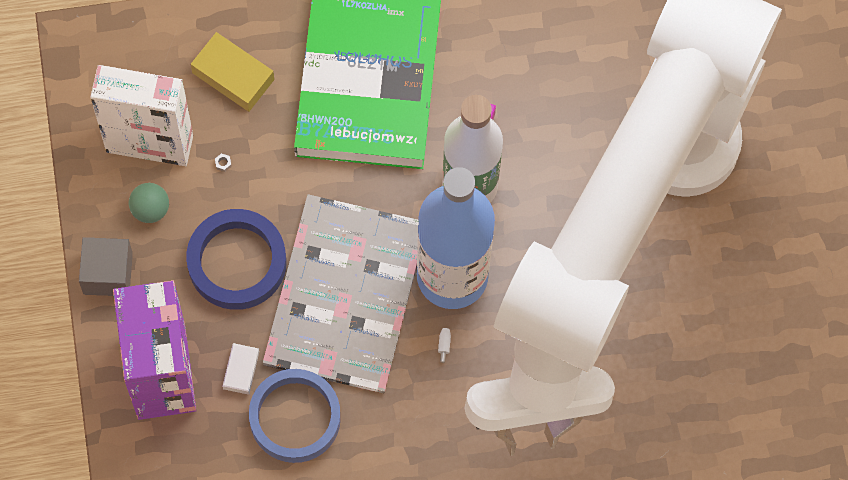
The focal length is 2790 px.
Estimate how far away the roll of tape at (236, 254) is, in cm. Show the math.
Actual span ≈ 10.8 cm
Opposite edges: (236, 209), (236, 309)
Span in the image = 309 − 209 = 100 px
Depth = focal length × actual span ÷ span in the image = 2790 × 10.8 ÷ 100 = 301.3 cm
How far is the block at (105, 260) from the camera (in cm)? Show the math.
Actual span ≈ 6.2 cm
Opposite edges: (104, 295), (107, 238)
Span in the image = √((107 − 104)² + (295 − 238)²) = 57 px
Depth = focal length × actual span ÷ span in the image = 2790 × 6.2 ÷ 57 = 303.5 cm
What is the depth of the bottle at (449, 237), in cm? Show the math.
Actual span ≈ 7.3 cm
Opposite edges: (418, 236), (492, 239)
Span in the image = √((492 − 418)² + (239 − 236)²) = 74 px
Depth = focal length × actual span ÷ span in the image = 2790 × 7.3 ÷ 74 = 275.2 cm
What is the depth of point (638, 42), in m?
3.033
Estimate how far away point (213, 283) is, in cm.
291.8
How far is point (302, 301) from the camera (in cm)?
292.8
